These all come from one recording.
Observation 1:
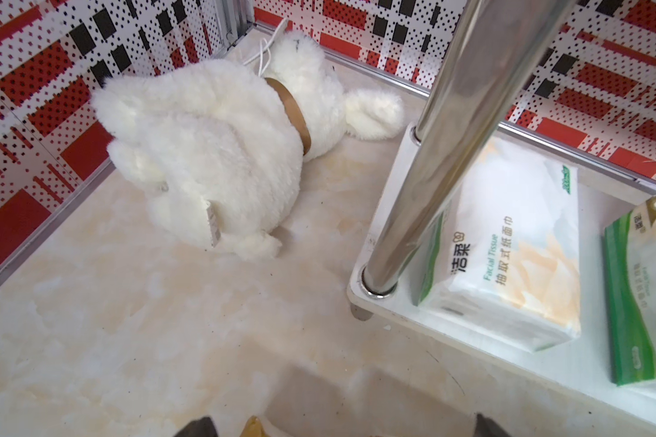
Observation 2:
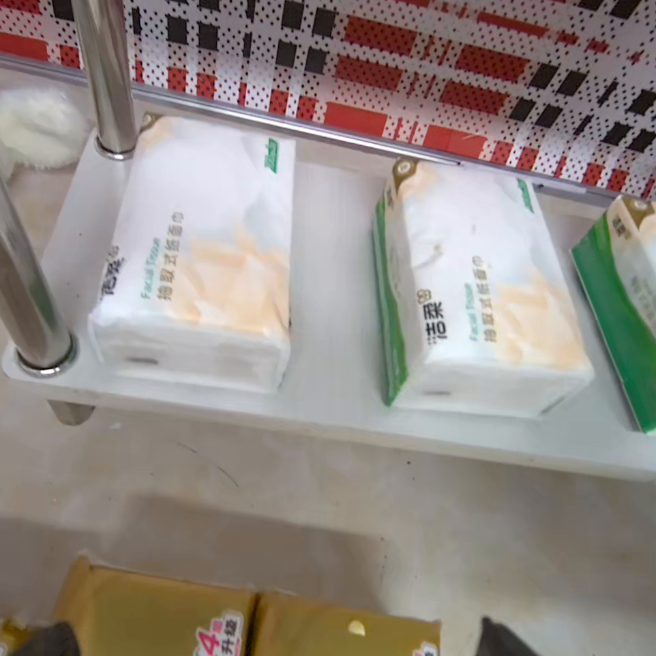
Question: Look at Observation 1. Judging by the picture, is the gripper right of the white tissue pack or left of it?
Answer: Left

